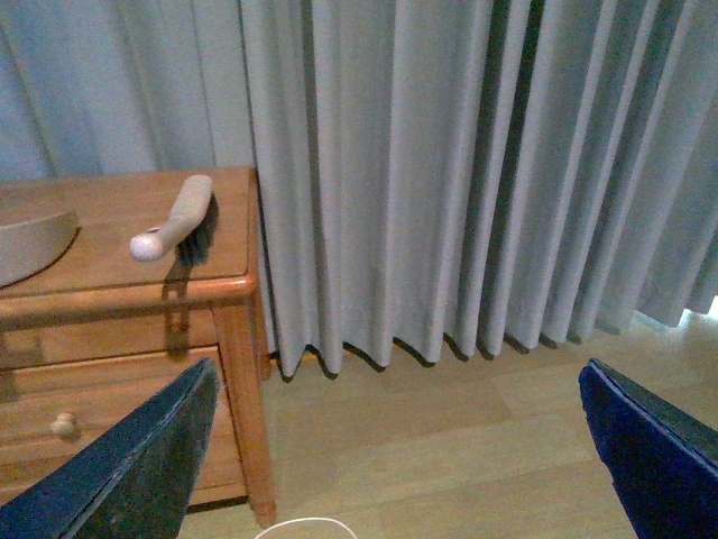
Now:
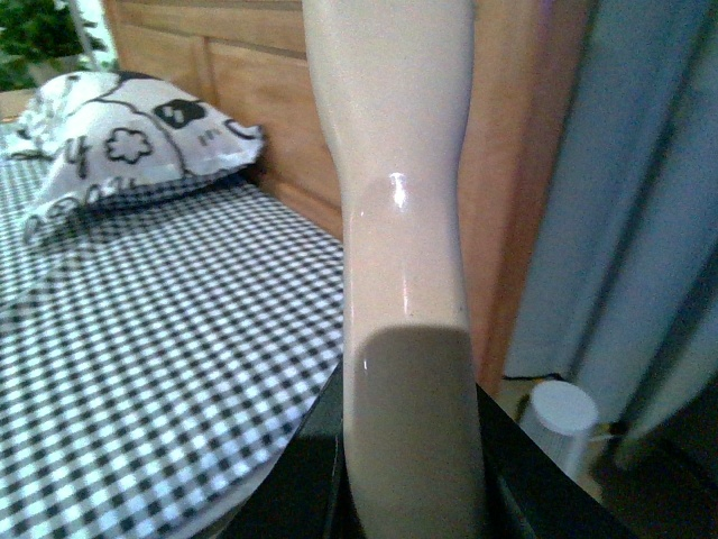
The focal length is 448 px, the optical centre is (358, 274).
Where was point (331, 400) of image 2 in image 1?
on the gripper
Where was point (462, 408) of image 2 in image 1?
on the gripper
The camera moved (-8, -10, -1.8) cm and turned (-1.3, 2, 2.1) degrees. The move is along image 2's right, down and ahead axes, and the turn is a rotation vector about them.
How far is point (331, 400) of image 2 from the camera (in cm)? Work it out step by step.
In image 1: it moves with the camera, so can't triangulate
Depth ≈ 8.3 cm
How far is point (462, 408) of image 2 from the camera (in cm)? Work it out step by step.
In image 1: it moves with the camera, so can't triangulate
Depth ≈ 7.2 cm
